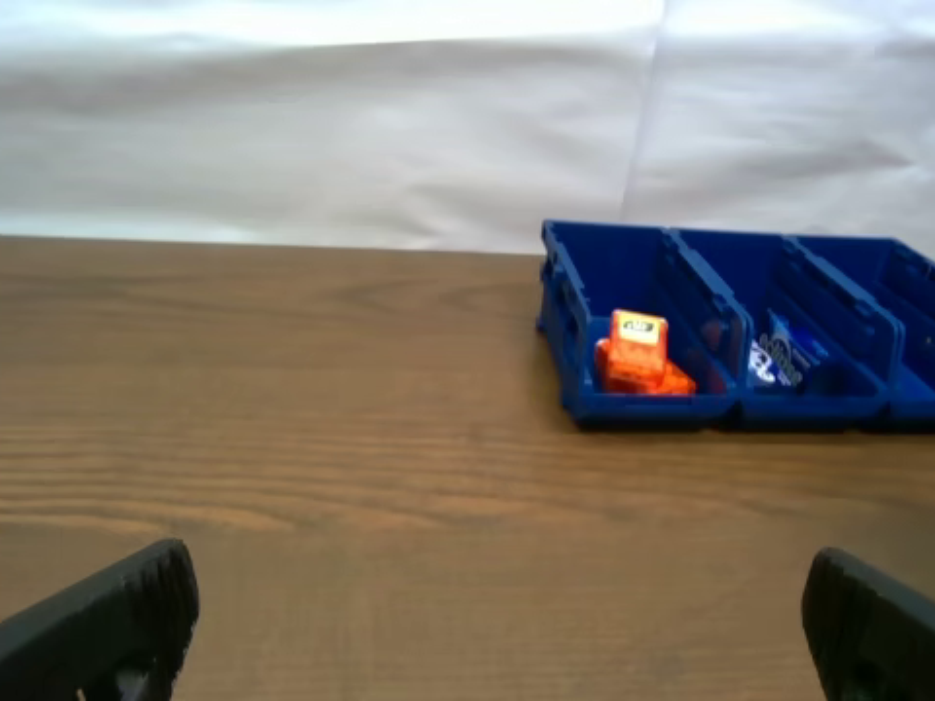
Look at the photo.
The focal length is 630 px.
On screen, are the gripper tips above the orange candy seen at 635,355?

Nope.

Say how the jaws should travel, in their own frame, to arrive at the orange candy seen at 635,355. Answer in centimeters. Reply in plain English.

Shift 7.4 centimeters to the right, 10.3 centimeters down and 28.6 centimeters forward.

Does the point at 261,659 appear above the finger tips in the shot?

Nope.

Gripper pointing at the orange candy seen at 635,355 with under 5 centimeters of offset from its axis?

nope

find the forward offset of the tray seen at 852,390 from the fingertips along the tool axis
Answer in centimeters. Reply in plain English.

Around 29.8 centimeters to go.

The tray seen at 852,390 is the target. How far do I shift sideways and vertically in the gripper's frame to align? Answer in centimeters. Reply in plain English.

The alignment correction needed for the tray seen at 852,390 in the gripper frame is 21.9 centimeters to the right and 13.0 centimeters down.

